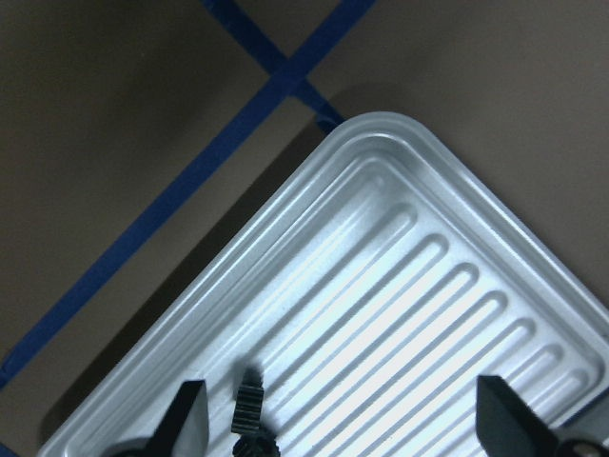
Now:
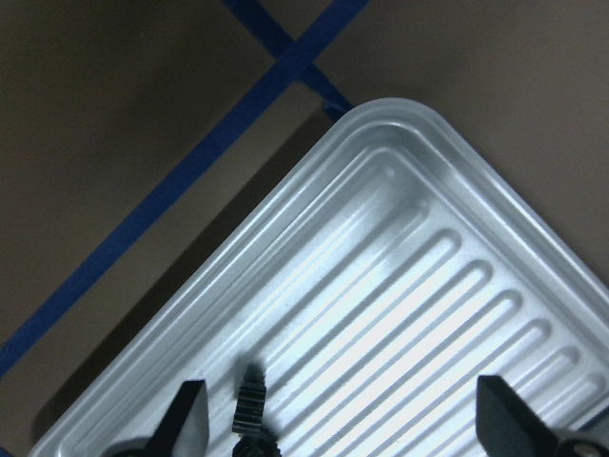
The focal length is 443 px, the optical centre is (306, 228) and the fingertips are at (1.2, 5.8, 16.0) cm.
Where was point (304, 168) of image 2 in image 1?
[299, 177]
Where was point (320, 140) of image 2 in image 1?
[313, 151]
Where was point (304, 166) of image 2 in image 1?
[298, 175]
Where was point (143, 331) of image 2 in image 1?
[144, 337]
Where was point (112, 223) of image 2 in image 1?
[116, 233]
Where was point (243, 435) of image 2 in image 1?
[242, 434]
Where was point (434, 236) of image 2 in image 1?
[423, 241]
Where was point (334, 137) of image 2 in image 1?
[327, 148]
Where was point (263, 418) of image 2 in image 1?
[262, 416]
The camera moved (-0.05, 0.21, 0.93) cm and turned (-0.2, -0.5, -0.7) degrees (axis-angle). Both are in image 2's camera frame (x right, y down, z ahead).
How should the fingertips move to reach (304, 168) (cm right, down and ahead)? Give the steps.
In image 1: (299, 177)
Lens distortion: small
With the camera's turn undone = (299, 177) rotated by (0.2, 0.5, 0.7) degrees = (303, 175)
Parallax in y = 175 - 168 = 7 px, too small to triangulate
Depth by eye ≈ 17.3 cm
Right of the camera = (x - centre x) * depth / focal length = (304 - 306) * 17.3 / 443 = -0.1 cm
Down from the camera = (y - centre y) * depth / focal length = (168 - 228) * 17.3 / 443 = -2.3 cm
From the fingertips = (right, down, depth) - fingertips = (-0.1, -2.3, 17.3) - (1.2, 5.8, 16.0) = (-1.3, -8.1, 1.3) cm
Between the fingers? no
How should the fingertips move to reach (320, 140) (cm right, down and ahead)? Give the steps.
In image 1: (313, 151)
Lens distortion: small, but there's too little parallax to triangulate reliably
Depth by eye ≈ 16.5 cm
Right of the camera = (x - centre x) * depth / focal length = (320 - 306) * 16.5 / 443 = 0.5 cm
Down from the camera = (y - centre y) * depth / focal length = (140 - 228) * 16.5 / 443 = -3.3 cm
From the fingertips = (right, down, depth) - fingertips = (0.5, -3.3, 16.5) - (1.2, 5.8, 16.0) = (-0.7, -9.1, 0.5) cm
Between the fingers? no
